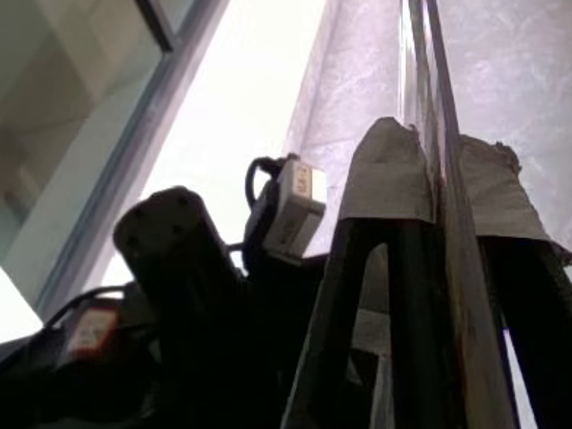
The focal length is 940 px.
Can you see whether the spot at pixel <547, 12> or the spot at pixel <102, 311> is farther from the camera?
The spot at pixel <547, 12>
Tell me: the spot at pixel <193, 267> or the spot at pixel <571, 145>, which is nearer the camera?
The spot at pixel <193, 267>
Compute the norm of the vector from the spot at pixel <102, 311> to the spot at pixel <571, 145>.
2.12 metres
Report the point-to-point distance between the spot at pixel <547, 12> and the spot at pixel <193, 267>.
2.81 metres
